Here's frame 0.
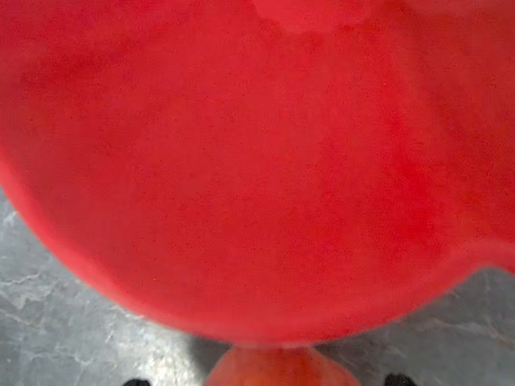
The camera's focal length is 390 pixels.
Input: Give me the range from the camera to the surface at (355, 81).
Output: 90 mm
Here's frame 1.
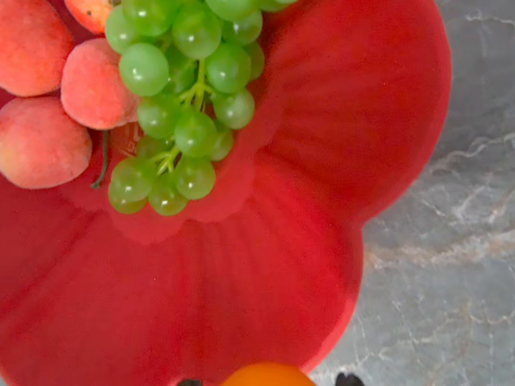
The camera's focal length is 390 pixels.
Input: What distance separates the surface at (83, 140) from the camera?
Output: 185 mm
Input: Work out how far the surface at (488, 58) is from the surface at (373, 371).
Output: 141 mm
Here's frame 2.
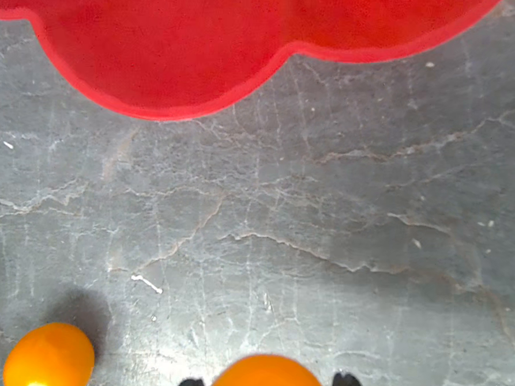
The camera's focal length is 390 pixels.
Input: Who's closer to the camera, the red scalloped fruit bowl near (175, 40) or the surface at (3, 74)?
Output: the red scalloped fruit bowl near (175, 40)
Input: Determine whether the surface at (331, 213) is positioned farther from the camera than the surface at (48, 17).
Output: yes
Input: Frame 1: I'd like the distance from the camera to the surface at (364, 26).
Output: 141 mm
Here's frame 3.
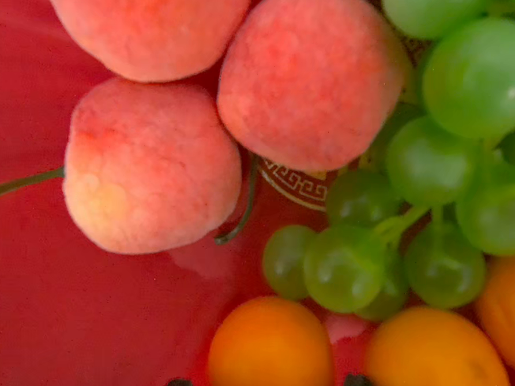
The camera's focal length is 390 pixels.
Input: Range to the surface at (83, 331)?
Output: 111 mm
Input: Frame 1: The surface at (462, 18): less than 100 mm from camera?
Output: no
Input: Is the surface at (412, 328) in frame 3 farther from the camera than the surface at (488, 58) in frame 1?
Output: no
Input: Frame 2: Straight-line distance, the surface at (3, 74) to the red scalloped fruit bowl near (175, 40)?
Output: 104 mm
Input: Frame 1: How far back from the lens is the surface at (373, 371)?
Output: 182 mm
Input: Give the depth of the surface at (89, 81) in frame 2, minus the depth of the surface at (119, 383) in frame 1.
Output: -41 mm
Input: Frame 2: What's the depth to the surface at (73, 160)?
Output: 181 mm
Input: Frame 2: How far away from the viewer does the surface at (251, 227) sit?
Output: 166 mm
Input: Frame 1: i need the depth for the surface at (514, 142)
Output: 162 mm
